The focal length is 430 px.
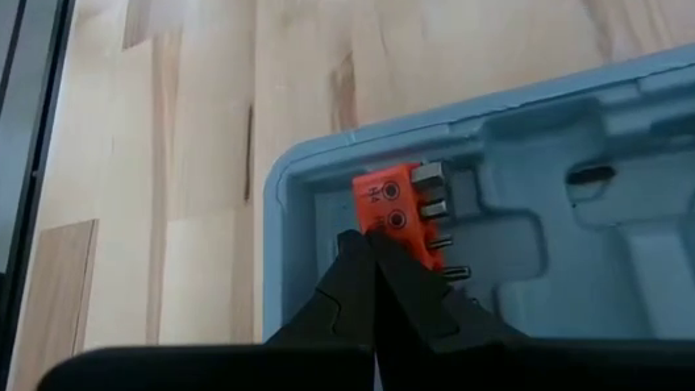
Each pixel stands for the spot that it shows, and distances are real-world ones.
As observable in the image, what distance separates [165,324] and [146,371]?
101 mm

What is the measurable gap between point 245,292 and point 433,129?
6.6 centimetres

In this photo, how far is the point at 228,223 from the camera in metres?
0.122

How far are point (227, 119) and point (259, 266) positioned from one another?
0.047m

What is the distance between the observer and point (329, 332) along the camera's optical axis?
0.199 feet

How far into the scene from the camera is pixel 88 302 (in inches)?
5.52

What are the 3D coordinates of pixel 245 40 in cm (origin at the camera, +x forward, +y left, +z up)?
(13.3, 3.2, 4.9)

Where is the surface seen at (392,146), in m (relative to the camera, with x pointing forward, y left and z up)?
(0.107, -0.011, 0.012)

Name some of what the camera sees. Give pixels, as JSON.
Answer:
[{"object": "orange bit holder", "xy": [395, 202]}]

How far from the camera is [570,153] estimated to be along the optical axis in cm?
10.3

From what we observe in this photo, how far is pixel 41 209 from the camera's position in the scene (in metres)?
0.161

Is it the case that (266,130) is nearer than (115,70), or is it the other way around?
(266,130)

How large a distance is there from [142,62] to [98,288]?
0.081 metres

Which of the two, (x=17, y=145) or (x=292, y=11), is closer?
(x=292, y=11)

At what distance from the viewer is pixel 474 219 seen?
4.21 inches

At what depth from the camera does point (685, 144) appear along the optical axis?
9.4 centimetres

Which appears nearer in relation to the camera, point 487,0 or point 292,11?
point 487,0

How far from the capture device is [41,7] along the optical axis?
18.9 centimetres
